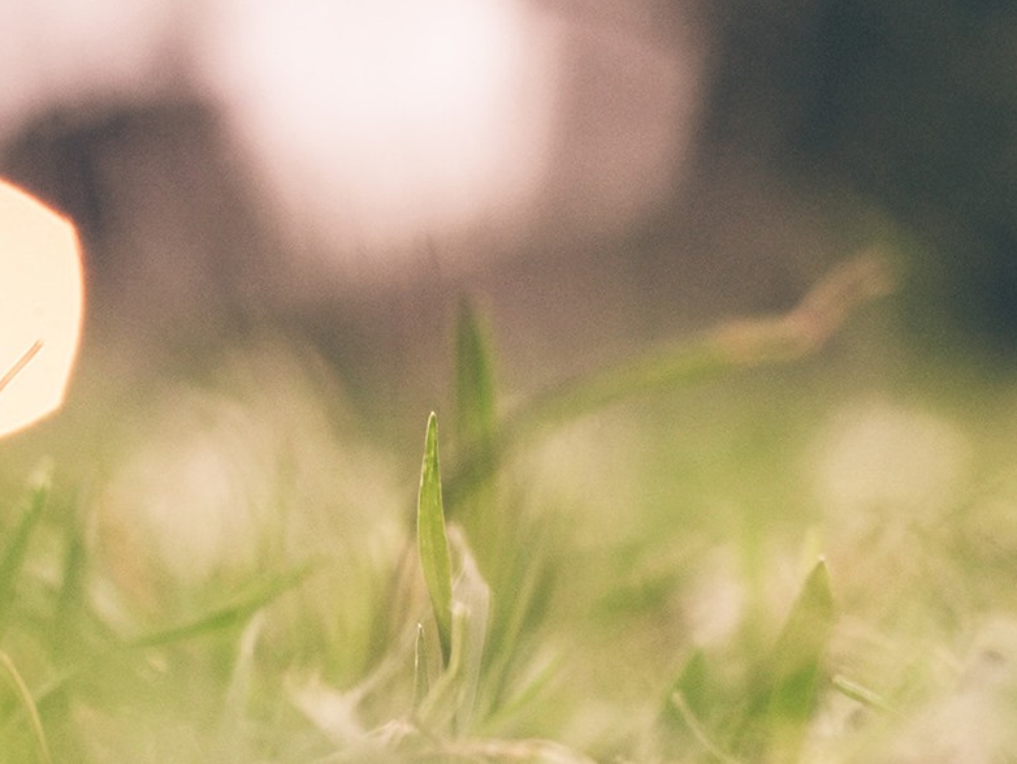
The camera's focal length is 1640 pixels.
The vector from the blade of grass at pixel (696,361) to the green foliage at pixel (435,539) has a length of 1.7 inches.
The green foliage at pixel (435,539) lies at roughly 6.3 inches from the camera.
